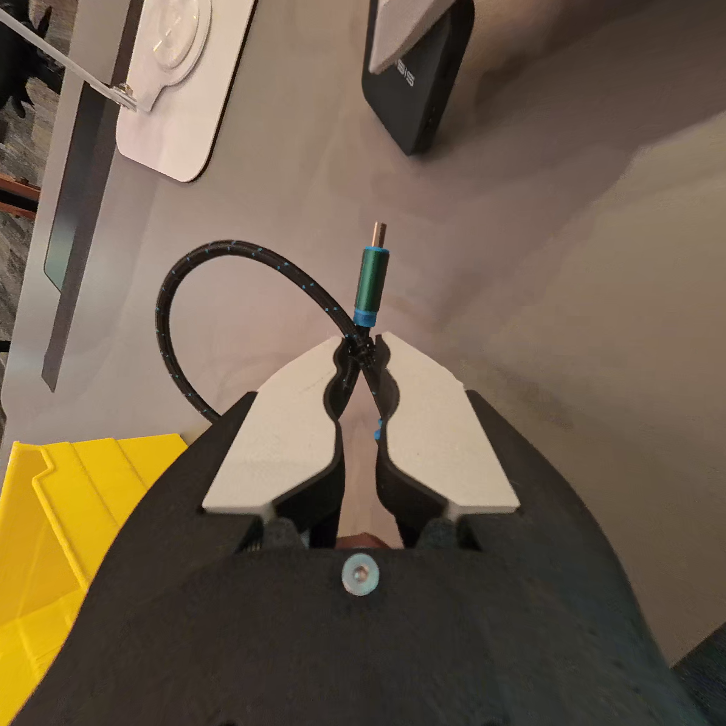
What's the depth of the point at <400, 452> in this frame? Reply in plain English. It's about 7.4 centimeters away.
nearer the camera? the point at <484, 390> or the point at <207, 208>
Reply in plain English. The point at <484, 390> is the nearer one.
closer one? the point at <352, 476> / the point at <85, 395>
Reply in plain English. It looks like the point at <352, 476> is nearer.
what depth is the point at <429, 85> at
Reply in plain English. Its depth is about 13.5 centimeters.
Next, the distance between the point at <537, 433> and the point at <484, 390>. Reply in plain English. About 3.1 centimeters apart.
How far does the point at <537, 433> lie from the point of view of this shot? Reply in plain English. I'd estimate 14.8 centimeters.
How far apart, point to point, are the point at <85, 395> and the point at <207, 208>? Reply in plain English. Around 29.2 centimeters, point to point.
